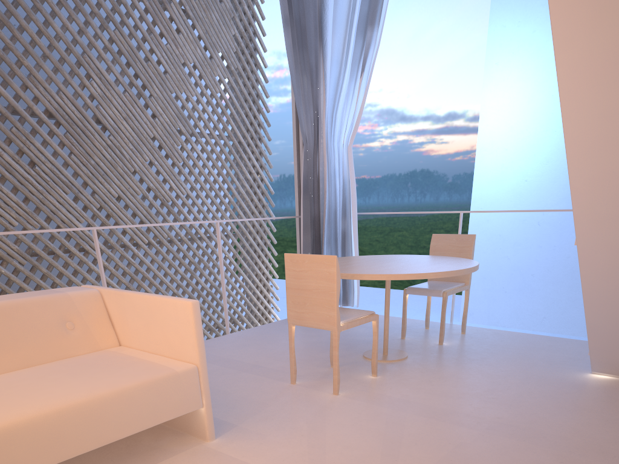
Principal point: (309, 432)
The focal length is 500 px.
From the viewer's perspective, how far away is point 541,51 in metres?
6.68

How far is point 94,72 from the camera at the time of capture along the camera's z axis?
3.15m

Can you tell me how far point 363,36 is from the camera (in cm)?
204

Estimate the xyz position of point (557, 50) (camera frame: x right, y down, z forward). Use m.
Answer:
(0.37, -0.57, 0.74)

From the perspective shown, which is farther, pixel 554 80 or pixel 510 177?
pixel 510 177

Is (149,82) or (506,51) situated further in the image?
(506,51)

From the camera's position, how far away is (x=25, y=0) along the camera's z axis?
376 centimetres

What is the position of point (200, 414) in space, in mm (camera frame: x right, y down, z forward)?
(-270, -44, 1229)

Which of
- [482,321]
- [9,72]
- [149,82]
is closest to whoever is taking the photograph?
[9,72]

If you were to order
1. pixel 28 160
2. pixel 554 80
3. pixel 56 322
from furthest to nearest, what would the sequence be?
pixel 554 80 → pixel 28 160 → pixel 56 322

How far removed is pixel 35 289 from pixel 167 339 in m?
2.51

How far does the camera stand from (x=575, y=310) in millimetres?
7472

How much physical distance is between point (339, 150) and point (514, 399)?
61.0 inches

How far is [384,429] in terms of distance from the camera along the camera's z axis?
1.29m

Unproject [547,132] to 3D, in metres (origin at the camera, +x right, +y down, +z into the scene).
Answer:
(3.32, -4.18, 6.94)

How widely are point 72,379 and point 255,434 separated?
0.45 metres

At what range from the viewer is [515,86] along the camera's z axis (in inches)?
275

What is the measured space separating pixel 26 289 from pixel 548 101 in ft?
23.8

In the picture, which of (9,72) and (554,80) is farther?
(554,80)

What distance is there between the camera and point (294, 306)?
151 centimetres

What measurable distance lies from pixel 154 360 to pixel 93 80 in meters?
3.03

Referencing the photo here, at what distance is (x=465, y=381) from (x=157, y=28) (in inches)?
196

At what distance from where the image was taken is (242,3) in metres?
4.02
